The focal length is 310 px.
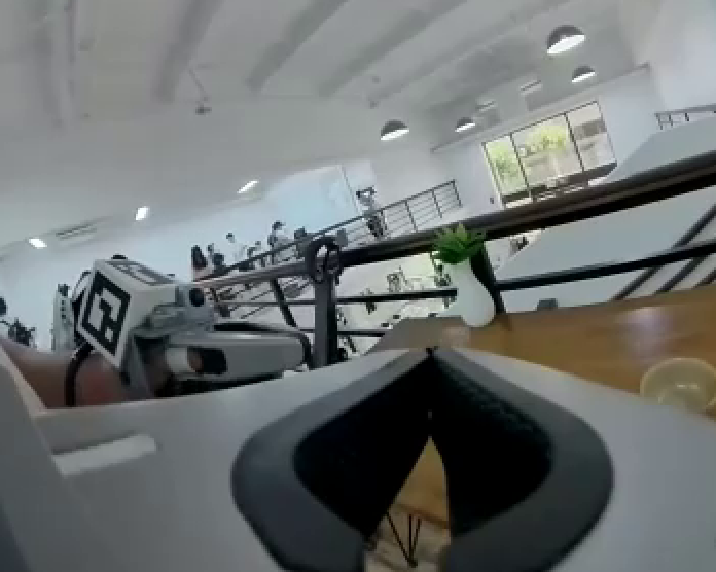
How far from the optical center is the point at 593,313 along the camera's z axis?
648 mm

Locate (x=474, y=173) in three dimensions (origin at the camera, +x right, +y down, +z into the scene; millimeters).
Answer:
(2483, -2370, 6076)

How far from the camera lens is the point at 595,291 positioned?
1.998 metres

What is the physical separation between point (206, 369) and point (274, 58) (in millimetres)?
5060

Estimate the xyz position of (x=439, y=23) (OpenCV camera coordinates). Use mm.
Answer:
(1062, -3881, 3447)

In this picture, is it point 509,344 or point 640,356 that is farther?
point 509,344

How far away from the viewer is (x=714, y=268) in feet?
4.166

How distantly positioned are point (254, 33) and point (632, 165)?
445.9 cm

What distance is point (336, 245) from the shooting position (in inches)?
48.70

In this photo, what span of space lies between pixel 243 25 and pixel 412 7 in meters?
2.339

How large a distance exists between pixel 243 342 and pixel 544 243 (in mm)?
2489

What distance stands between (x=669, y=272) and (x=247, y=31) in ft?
16.706

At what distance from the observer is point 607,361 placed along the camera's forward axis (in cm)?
50.2

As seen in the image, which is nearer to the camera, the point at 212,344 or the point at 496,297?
the point at 212,344

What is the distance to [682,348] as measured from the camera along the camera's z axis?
0.399 metres

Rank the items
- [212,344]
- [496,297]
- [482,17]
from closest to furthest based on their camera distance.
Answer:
[212,344], [496,297], [482,17]

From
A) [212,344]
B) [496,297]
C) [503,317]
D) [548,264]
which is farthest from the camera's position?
[548,264]

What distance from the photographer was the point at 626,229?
1635 millimetres

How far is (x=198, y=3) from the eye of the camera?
228.7 centimetres

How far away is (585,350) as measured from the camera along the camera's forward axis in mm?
566

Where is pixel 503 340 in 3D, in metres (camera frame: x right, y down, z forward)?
(0.364, 0.157, 0.767)

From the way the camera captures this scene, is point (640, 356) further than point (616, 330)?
No

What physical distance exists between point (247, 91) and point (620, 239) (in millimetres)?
5666
